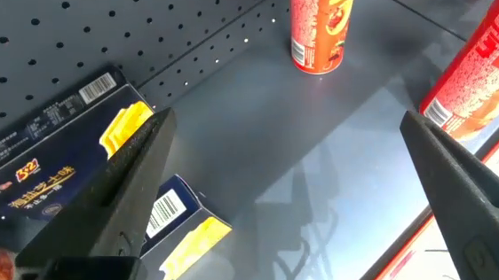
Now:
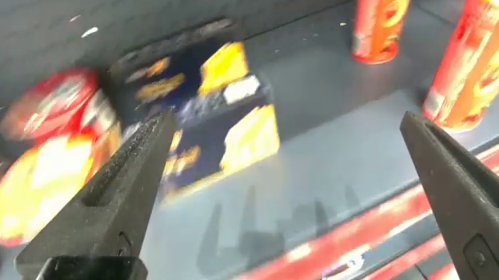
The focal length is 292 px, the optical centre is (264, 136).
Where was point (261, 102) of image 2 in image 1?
[194, 222]
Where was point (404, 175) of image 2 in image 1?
[386, 235]
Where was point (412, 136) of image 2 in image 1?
on the gripper
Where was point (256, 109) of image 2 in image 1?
[191, 231]
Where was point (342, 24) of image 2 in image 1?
[273, 20]
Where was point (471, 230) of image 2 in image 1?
on the gripper
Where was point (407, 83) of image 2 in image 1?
[365, 97]
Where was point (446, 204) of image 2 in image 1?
on the gripper
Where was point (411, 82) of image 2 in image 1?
[368, 95]
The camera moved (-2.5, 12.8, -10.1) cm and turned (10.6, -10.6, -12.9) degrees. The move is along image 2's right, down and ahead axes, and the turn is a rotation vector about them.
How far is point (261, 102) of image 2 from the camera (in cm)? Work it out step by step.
Match in image 1: (194, 222)
Lens distortion: small
Without the rotation = (194, 222) rotated by (-10.6, 10.6, 12.9) degrees = (222, 267)
Disparity in y = 267 - 102 = 165 px
Pixels from centre = 267 - 136 = 131 px
Depth = (focal length * move down - pixels from centre * move ahead) / disparity = (292 * 12.8 - 131 * (-10.1)) / 165 = (3737.6 - (-1323.1)) / 165 = 5060.7 / 165 = 30.7 cm
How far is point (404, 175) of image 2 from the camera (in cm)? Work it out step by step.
Match in image 1: (386, 235)
Lens distortion: small
Without the rotation = (386, 235) rotated by (-10.6, 10.6, 12.9) degrees = (434, 352)
Disparity in y = 352 - 175 = 177 px
Pixels from centre = 352 - 136 = 216 px
Depth = (focal length * move down - pixels from centre * move ahead) / disparity = (292 * 12.8 - 216 * (-10.1)) / 177 = (3737.6 - (-2181.6)) / 177 = 5919.2 / 177 = 33.4 cm
